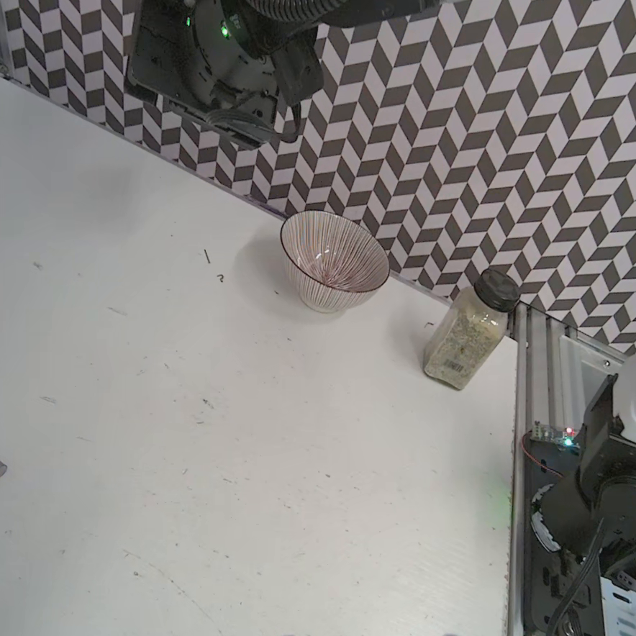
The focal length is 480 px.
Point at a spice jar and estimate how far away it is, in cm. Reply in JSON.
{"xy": [470, 333], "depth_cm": 47.0}
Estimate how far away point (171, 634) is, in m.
0.30
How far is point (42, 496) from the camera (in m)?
0.32
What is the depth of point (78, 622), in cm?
28.4
